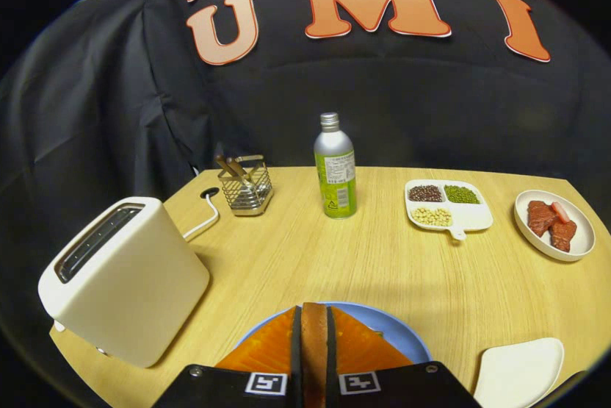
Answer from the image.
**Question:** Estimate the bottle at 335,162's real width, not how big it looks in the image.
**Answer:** Approximately 6.2 cm.

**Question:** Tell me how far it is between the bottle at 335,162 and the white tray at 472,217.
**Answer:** Approximately 26.1 cm.

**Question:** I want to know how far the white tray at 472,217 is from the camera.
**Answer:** Approximately 35.2 cm.

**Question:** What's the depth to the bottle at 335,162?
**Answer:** Approximately 36.0 cm.

